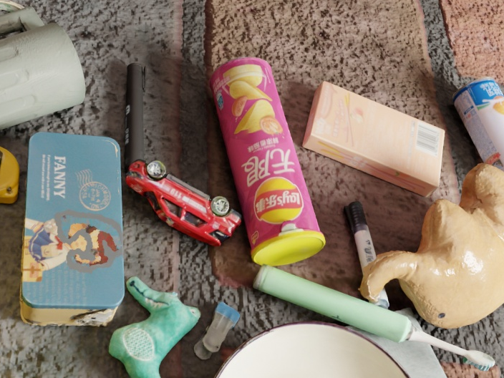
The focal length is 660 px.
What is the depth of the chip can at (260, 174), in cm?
66.8
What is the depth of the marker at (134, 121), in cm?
68.6
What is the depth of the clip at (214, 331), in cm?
59.8
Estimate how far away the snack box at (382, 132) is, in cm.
74.7
